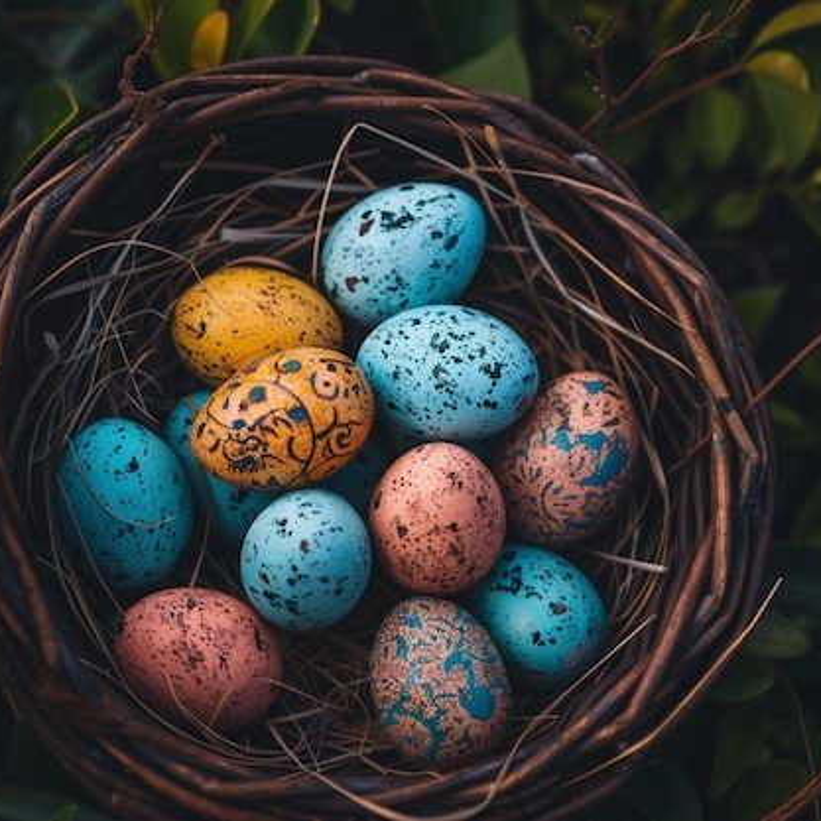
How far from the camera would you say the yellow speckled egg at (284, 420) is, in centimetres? 50.4 centimetres.
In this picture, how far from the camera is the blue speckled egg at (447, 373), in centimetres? 52.0 centimetres.
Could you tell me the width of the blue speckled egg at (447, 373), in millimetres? 40 millimetres.
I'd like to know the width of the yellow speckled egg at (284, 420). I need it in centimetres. 4.0 centimetres.
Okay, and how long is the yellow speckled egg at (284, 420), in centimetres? 5.5 centimetres.
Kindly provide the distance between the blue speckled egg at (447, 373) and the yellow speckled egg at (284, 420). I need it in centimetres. 5.2 centimetres.
